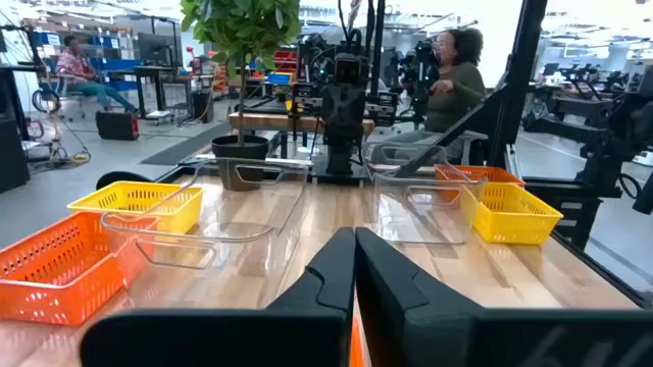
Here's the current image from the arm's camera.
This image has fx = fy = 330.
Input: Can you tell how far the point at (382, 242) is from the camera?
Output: 0.091 m
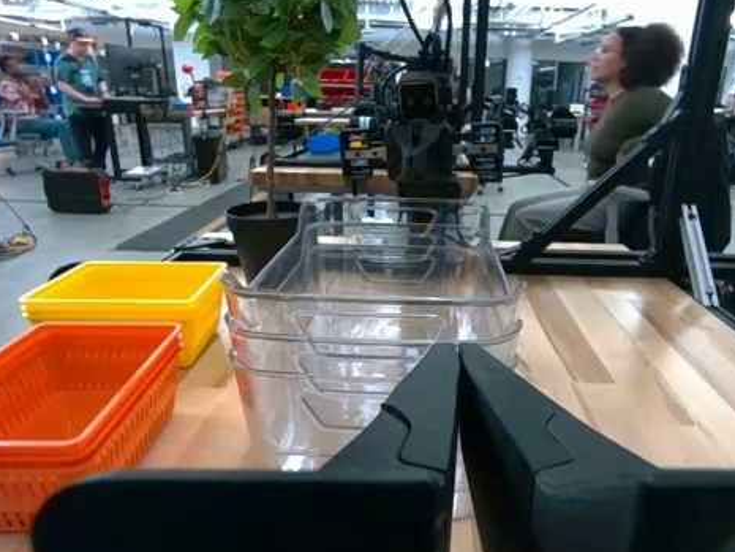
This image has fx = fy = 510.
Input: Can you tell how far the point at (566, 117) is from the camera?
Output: 1.646 m
